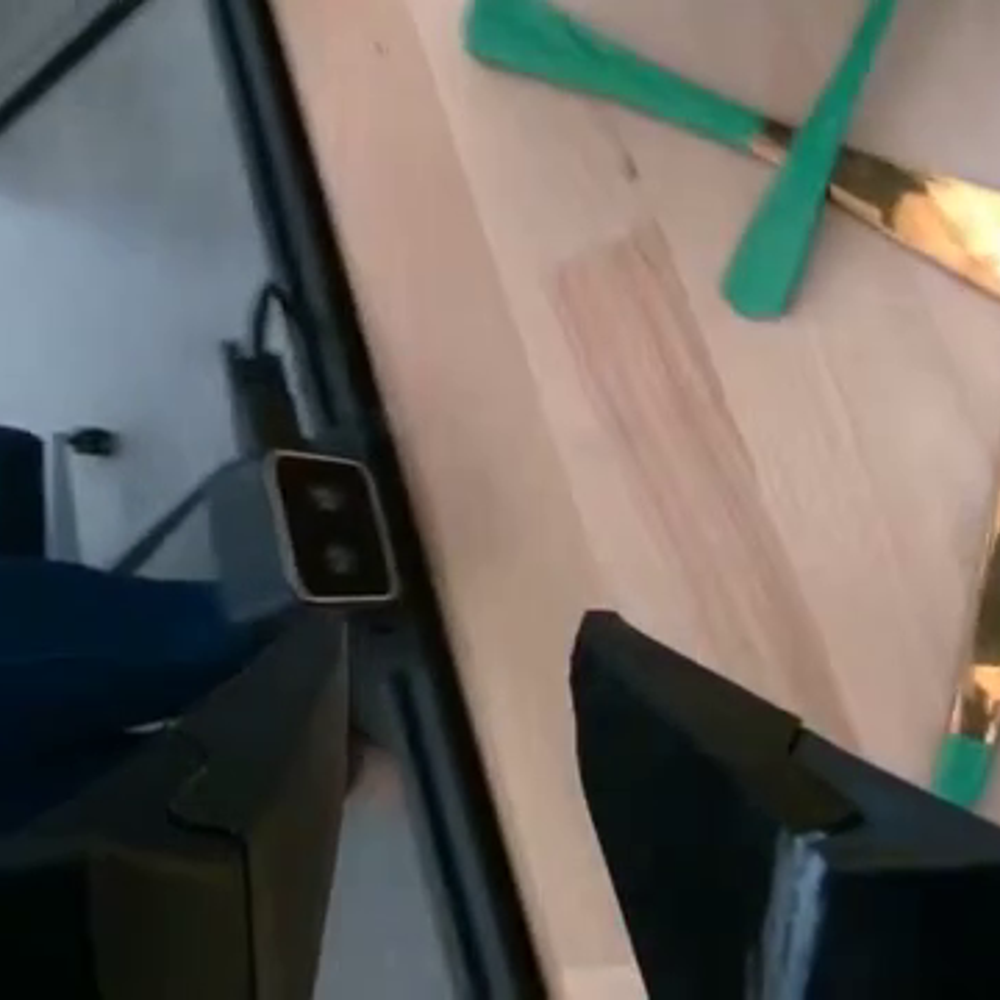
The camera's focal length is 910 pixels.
Input: Am I to the right of the black frame rail seen at x=468, y=804, meaning I should slide left?
Output: No.
Input: From this vantage point, how far off is the black frame rail seen at x=468, y=804, in cm? No need to be exact. Tell me briefly.
Output: Its depth is about 26 centimetres.
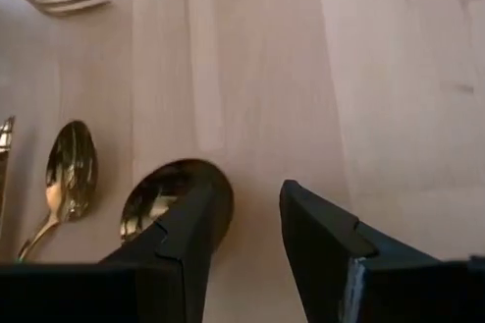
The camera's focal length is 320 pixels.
Input: Am I to the right of the spoons, meaning I should slide left?
Output: Yes.
Input: From this vantage point, how far off is the spoons, in cm? No need to be exact. Tell me briefly.
Output: Its depth is about 15 centimetres.
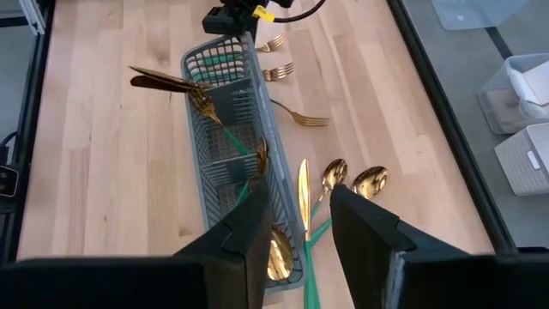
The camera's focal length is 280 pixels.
Input: From this vantage point, how far off is the fork seen at x=295, y=116, in cm? No need to be exact. Tell me briefly.
Output: Its depth is about 50 centimetres.
